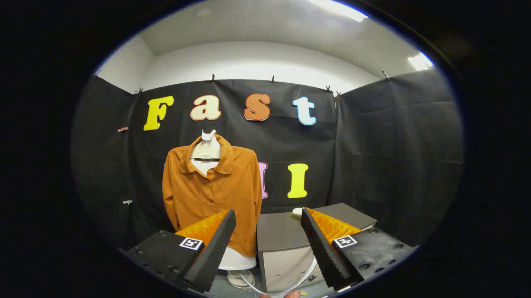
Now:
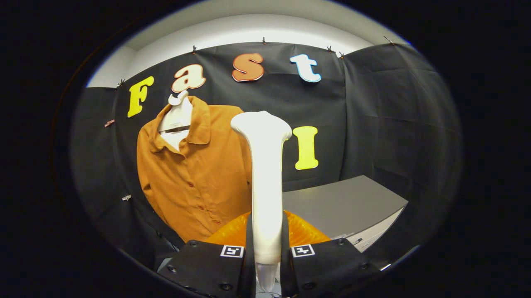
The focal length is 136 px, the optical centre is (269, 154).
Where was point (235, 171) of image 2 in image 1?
[247, 194]
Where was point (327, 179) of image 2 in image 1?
[313, 206]
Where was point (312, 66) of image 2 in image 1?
[310, 109]
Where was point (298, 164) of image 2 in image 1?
[289, 193]
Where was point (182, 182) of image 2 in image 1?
[204, 198]
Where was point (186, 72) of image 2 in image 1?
[205, 101]
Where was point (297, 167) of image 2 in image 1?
[289, 196]
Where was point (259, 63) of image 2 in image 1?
[267, 104]
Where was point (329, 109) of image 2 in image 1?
[320, 148]
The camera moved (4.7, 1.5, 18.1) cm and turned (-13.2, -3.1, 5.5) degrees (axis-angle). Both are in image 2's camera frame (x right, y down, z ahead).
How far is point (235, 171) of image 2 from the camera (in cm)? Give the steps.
In image 1: (247, 194)
Lens distortion: too large to triangulate
Depth by eye: about 36.7 cm
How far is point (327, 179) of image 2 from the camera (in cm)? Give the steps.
In image 1: (313, 206)
Lens distortion: too large to triangulate
Depth by eye: about 93.9 cm
